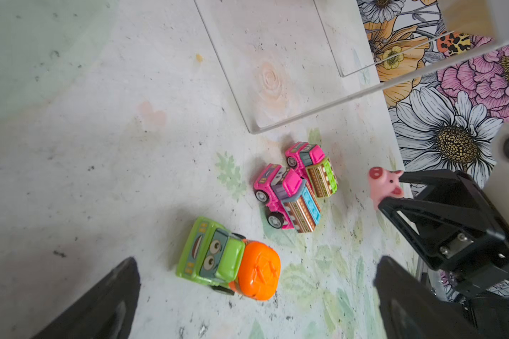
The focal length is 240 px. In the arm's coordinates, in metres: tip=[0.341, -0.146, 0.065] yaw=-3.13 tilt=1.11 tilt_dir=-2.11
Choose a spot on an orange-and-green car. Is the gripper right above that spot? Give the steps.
Orange-and-green car: pixel (228, 263)
Spot straight below the gripper: (201, 269)
Offset right in the picture ≈ 0.009 m
Offset up in the picture ≈ 0.002 m
Picture right, in the arm's axes = (cos(yaw), sin(yaw)) = (cos(-3.13), sin(-3.13)) = (-1.000, -0.012)
Picture up, in the arm's axes = (-sin(yaw), cos(yaw)) = (0.012, -1.000)
Move = offset right × picture right + offset up × picture up = 0.009 × (-1.000, -0.012) + 0.002 × (0.012, -1.000) = (-0.009, -0.002) m
Target = tip + move = (0.341, -0.146) + (-0.009, -0.002) = (0.332, -0.148) m
Distance to move = √((-0.009)² + (-0.002)²) = 0.009 m
Lined up (within 0.02 m)? 0.009 < 0.02, so yes
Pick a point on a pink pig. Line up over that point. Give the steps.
Pink pig: pixel (385, 183)
Spot straight below the gripper: (201, 269)
Offset right in the picture ≈ 0.173 m
Offset up in the picture ≈ 0.060 m
Picture right, in the arm's axes = (cos(yaw), sin(yaw)) = (cos(-3.13), sin(-3.13)) = (-1.000, -0.012)
Picture up, in the arm's axes = (-sin(yaw), cos(yaw)) = (0.012, -1.000)
Move = offset right × picture right + offset up × picture up = 0.173 × (-1.000, -0.012) + 0.060 × (0.012, -1.000) = (-0.172, -0.062) m
Target = tip + move = (0.341, -0.146) + (-0.172, -0.062) = (0.169, -0.208) m
Distance to move = √((-0.172)² + (-0.062)²) = 0.183 m
Already lined up (within 0.02 m)? 0.183 ≥ 0.02, so no
